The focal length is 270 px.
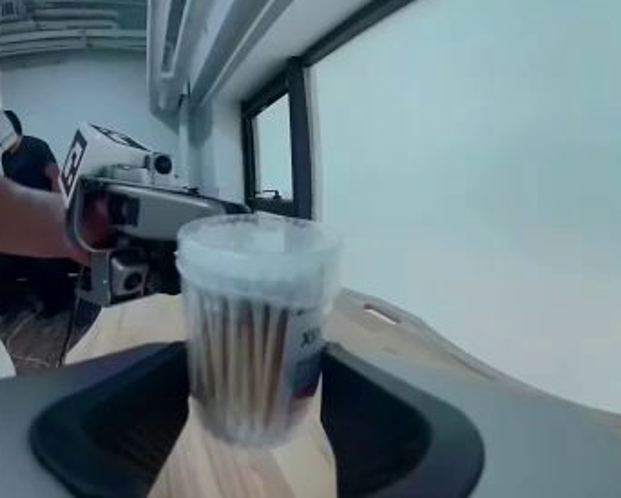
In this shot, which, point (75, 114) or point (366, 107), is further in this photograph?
point (75, 114)

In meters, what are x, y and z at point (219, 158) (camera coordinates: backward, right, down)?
(-2.062, -0.738, -0.747)

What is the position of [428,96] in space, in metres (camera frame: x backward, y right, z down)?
(-0.842, 0.428, -0.511)

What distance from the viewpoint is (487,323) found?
813mm

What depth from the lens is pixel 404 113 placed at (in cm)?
94.2

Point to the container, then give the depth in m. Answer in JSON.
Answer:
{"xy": [254, 319], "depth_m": 0.073}

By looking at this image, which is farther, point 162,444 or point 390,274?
point 390,274

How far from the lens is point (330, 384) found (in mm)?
91

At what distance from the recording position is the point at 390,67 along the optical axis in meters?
0.939

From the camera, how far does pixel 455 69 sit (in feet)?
2.405

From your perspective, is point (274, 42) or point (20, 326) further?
point (20, 326)

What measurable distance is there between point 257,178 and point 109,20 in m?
2.214

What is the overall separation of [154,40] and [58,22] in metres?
1.555

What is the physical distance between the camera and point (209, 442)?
0.313 metres

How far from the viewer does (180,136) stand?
245.9 cm

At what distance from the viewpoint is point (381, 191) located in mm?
1128

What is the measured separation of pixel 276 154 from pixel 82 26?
231.9 cm

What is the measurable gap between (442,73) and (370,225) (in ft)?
2.203
